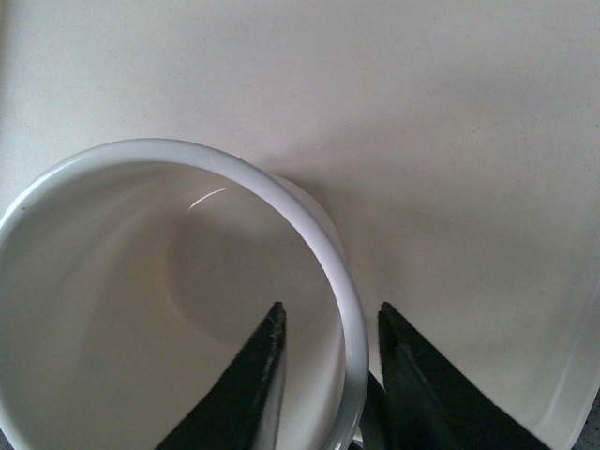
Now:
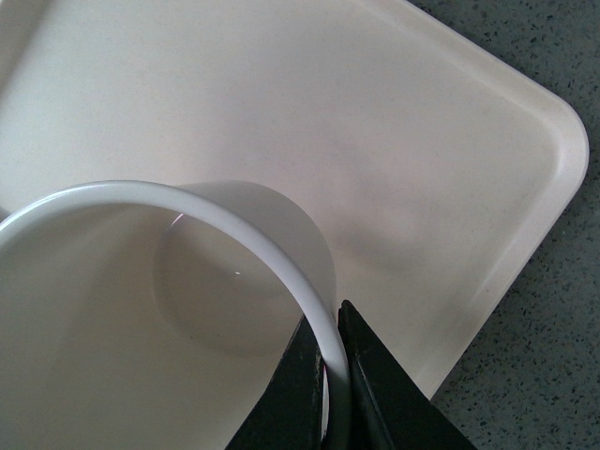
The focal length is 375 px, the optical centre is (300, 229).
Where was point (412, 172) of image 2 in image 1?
[486, 102]
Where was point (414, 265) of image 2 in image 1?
[524, 218]
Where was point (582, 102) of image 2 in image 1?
out of view
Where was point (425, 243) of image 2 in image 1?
[530, 186]
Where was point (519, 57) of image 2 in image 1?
out of view
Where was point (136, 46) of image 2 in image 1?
[111, 64]
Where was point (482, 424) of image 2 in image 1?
out of view
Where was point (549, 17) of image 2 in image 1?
out of view
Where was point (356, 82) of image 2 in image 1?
[382, 13]
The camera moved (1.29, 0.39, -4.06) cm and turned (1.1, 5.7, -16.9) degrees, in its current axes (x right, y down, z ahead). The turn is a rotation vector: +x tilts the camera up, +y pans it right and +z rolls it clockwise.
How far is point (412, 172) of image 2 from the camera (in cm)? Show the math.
Match in image 1: (486, 102)
Lens distortion: small
With the camera's turn undone = (486, 102) rotated by (-1.1, -5.7, 16.9) degrees = (467, 167)
Disparity in x = 467 − 412 = 55 px
Pixels from centre = 467 − 300 = 167 px
Depth = (focal length × move right − pixels from centre × move ahead) ÷ disparity = (375 × 1.29 − 167 × (-4.06)) ÷ 55 = (483.75 − (-678.02)) ÷ 55 = 1161.77 ÷ 55 = 21.1 cm
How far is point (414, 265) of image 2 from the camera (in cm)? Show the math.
Match in image 1: (524, 218)
Lens distortion: small
With the camera's turn undone = (524, 218) rotated by (-1.1, -5.7, 16.9) degrees = (470, 283)
Disparity in x = 470 − 414 = 56 px
Pixels from centre = 470 − 300 = 170 px
Depth = (focal length × move right − pixels from centre × move ahead) ÷ disparity = (375 × 1.29 − 170 × (-4.06)) ÷ 56 = (483.75 − (-690.2)) ÷ 56 = 1173.95 ÷ 56 = 21.0 cm
